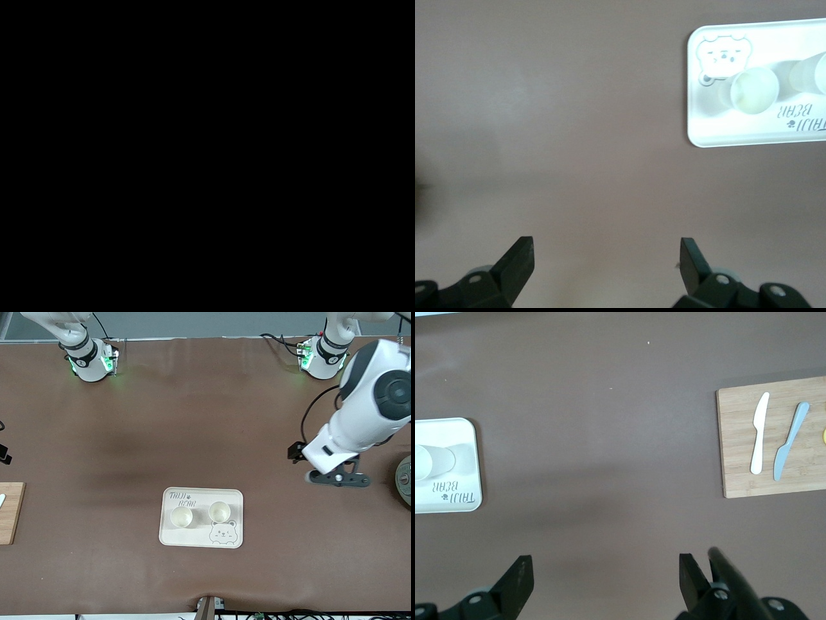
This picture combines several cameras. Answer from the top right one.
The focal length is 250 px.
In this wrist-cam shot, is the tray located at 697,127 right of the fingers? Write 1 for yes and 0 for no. 1
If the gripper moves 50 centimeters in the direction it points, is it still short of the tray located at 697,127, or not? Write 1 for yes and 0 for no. 0
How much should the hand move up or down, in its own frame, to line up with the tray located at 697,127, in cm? 9.0 up
